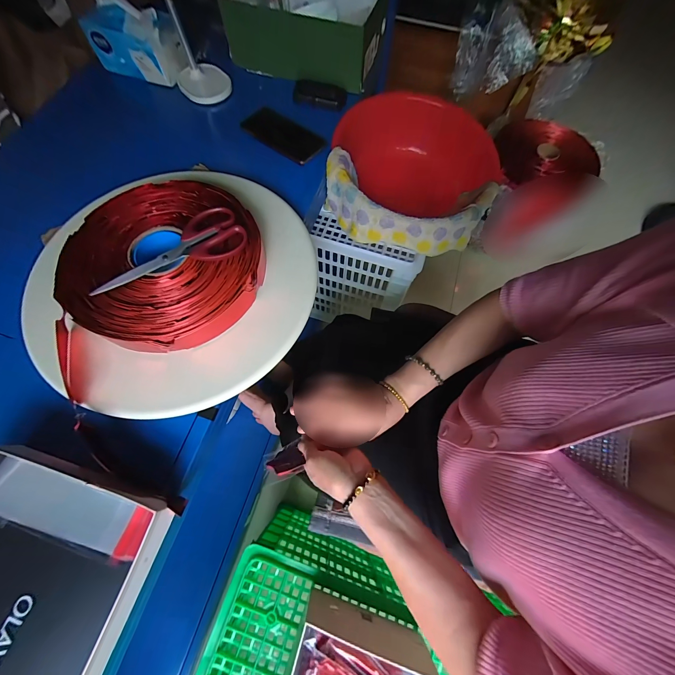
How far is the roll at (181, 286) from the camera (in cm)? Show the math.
Endpoints: (56, 265), (265, 265)
True span ≈ 29.7 cm
Span in pixels = 265 − 56 = 209 px
Focal length ≈ 290 px
Depth = focal length × true span / span in pixels = 290 × 29.7 / 209 = 41.2 cm
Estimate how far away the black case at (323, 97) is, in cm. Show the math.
Endpoints: (293, 89), (347, 100)
True span ≈ 11.5 cm
Span in pixels = √((347 − 293)² + (100 − 89)²) = 55 px
Depth = focal length × true span / span in pixels = 290 × 11.5 / 55 = 60.6 cm
